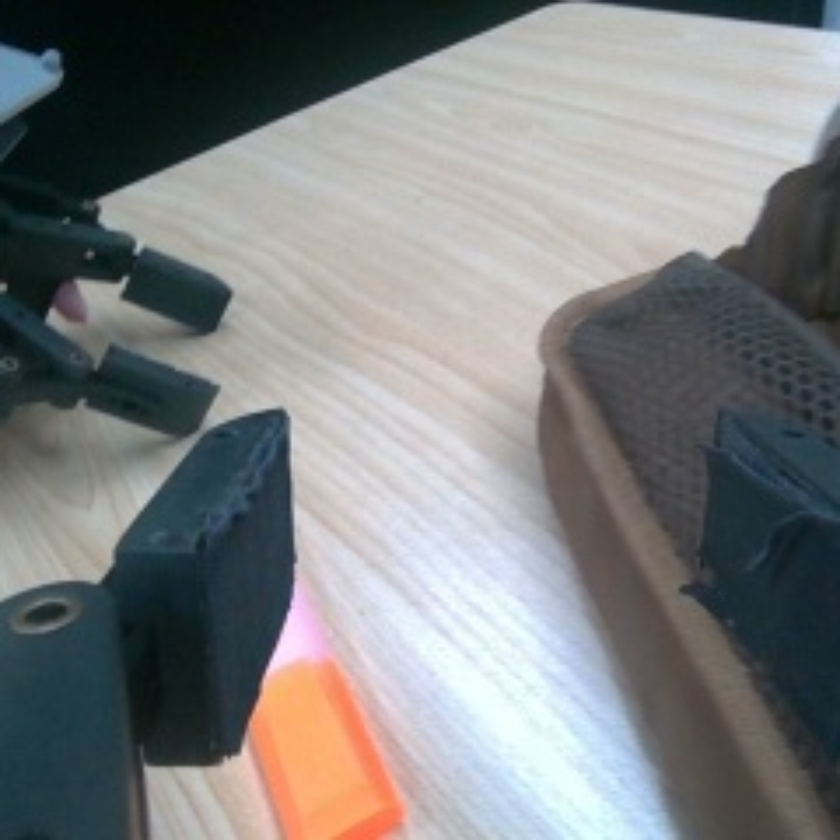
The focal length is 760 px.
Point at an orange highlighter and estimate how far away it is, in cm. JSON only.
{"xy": [334, 792], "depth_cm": 15.9}
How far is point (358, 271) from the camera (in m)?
0.348
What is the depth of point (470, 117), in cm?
46.2
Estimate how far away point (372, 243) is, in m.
0.364
